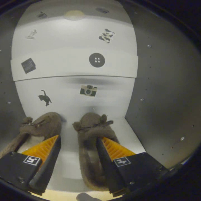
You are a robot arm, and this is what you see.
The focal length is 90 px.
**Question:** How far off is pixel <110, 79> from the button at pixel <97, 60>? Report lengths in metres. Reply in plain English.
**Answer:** I get 0.063 meters.

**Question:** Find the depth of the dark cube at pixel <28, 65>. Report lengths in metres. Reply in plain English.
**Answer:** Depth: 0.156 meters.

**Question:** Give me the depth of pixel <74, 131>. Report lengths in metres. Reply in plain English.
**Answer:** Roughly 0.237 meters from the viewpoint.

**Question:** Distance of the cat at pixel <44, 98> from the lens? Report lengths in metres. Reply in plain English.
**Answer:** That's 0.212 meters.

